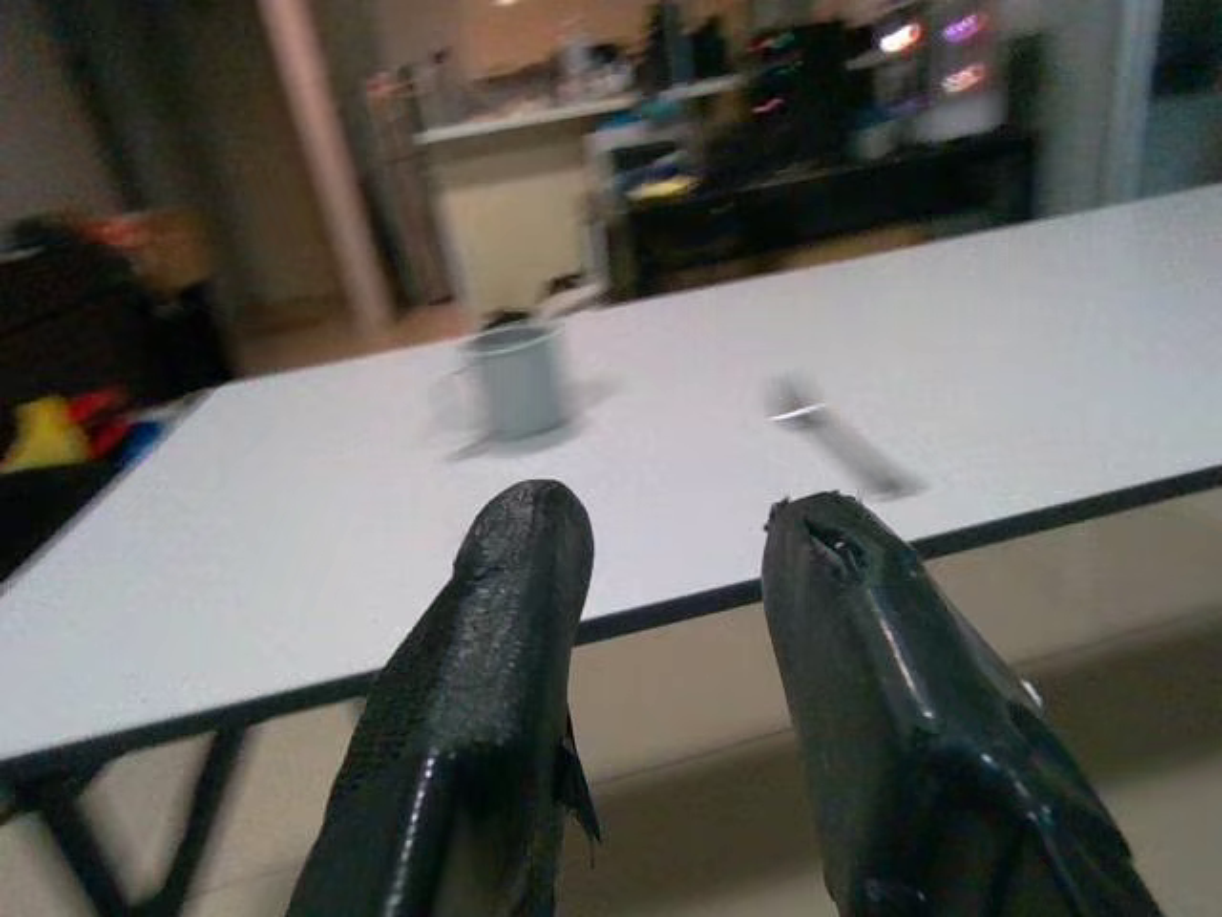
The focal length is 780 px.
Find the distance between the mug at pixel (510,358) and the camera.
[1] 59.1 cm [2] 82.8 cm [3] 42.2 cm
[1] 59.1 cm
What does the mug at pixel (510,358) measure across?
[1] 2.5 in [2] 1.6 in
[1] 2.5 in
